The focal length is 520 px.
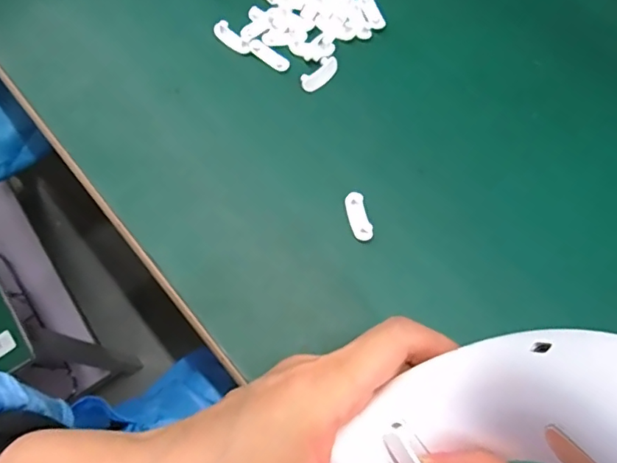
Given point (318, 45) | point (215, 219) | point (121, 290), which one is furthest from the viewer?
point (121, 290)

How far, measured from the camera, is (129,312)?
3.298 feet

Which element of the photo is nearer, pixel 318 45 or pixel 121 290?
pixel 318 45

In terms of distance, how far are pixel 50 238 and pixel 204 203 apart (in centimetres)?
91.5

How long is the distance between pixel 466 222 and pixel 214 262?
13.8cm

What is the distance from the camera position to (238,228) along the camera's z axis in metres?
0.287

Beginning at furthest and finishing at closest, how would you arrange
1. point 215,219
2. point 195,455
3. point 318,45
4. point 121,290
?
point 121,290 → point 318,45 → point 215,219 → point 195,455

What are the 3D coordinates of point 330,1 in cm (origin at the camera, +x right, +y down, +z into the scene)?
(1.4, -14.8, 33.2)

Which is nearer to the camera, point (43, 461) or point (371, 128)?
point (43, 461)

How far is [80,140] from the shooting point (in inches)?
11.87

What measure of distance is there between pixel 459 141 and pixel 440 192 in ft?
0.112

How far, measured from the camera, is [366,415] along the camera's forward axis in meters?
0.193

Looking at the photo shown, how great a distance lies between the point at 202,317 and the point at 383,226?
10.7cm

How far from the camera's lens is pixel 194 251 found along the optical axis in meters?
0.281

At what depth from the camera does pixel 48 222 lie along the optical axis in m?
1.079

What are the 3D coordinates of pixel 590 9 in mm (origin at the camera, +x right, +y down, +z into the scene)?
(182, -142, 331)

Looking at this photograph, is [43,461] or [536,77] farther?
[536,77]

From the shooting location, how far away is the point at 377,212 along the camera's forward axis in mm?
285

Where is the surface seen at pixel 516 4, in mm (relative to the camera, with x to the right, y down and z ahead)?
(134, -146, 331)

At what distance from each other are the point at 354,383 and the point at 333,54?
21.2 cm

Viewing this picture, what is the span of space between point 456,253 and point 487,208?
0.032 metres

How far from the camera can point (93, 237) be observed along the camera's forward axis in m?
1.070

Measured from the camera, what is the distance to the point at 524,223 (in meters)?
0.278
